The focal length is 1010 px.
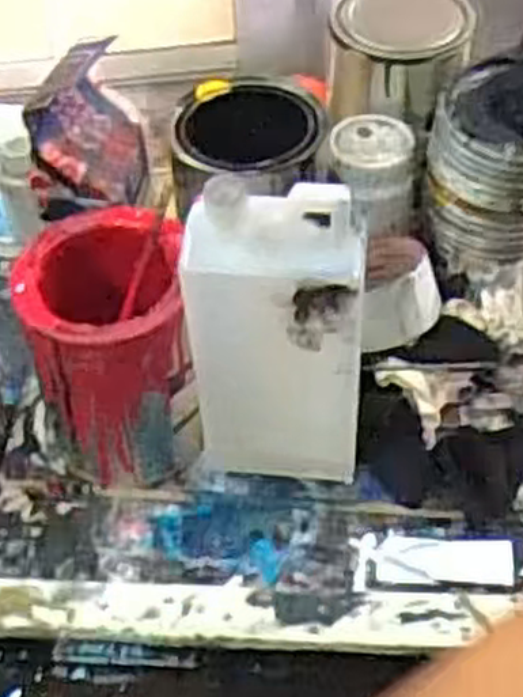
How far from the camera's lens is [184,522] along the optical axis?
25.90 inches

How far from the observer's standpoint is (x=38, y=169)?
64.6 cm

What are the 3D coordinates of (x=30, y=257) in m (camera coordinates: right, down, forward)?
(-0.140, -0.055, 0.604)

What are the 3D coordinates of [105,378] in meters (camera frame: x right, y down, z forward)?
(-0.090, 0.017, 0.585)

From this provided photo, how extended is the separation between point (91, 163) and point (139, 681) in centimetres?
32.2

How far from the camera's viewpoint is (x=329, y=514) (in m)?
0.652

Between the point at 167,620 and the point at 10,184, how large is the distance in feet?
1.230

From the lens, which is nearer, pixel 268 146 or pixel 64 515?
pixel 64 515

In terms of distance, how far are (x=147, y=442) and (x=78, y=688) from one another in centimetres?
14.8

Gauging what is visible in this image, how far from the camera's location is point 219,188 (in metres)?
0.508

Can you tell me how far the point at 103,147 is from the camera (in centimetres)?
67.6

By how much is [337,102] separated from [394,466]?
28.3 cm

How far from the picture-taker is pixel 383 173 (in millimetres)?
714

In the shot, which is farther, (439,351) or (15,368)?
(15,368)

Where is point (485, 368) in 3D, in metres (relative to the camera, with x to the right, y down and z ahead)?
(0.149, 0.013, 0.685)

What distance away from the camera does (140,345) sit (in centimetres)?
57.0

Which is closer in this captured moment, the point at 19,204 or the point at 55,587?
the point at 55,587

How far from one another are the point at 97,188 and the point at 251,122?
23.5 centimetres

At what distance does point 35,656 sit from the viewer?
580 mm

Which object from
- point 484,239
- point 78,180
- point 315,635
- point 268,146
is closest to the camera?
point 315,635

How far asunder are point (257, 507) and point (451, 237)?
24.7cm

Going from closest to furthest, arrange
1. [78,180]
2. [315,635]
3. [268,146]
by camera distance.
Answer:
[315,635], [78,180], [268,146]

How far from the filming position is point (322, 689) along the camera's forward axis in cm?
55.5
